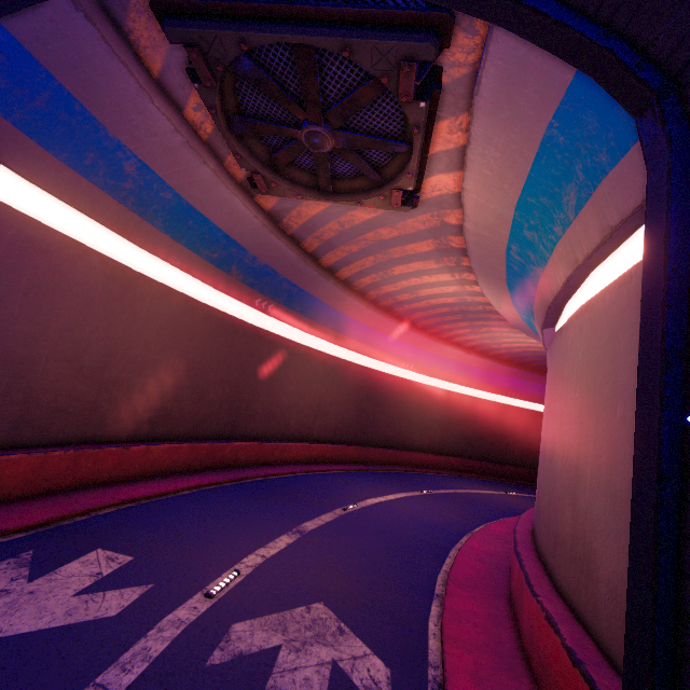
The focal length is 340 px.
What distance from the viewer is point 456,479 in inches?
1164

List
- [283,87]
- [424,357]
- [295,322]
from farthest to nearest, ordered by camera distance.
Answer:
1. [424,357]
2. [295,322]
3. [283,87]

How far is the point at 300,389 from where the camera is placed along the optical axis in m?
23.0

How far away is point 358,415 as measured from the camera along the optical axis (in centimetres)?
2789

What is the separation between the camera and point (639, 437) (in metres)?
4.02

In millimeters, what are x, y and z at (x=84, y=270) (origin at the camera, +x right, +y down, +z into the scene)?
(-8290, -2386, 10984)

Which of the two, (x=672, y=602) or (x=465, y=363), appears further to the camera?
(x=465, y=363)

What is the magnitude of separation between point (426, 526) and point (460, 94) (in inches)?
596

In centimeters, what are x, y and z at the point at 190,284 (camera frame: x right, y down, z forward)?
(-696, -274, 1552)

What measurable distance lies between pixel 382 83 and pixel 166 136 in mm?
6416

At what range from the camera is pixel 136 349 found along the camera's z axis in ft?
43.2

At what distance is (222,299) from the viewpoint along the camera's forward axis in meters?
17.4

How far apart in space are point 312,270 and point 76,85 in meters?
11.4

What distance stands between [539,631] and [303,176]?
42.8 ft

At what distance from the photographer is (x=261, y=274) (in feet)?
58.0

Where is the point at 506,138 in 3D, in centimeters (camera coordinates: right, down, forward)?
(353, -452, 756)

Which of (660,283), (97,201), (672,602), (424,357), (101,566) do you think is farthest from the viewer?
(424,357)

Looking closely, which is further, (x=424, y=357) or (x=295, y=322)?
(x=424, y=357)

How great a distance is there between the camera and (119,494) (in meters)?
11.3

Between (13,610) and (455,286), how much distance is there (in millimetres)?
19548

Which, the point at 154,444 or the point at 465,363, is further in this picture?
the point at 465,363

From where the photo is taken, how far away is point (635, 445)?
4.06m

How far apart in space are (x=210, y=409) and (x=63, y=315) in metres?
7.93
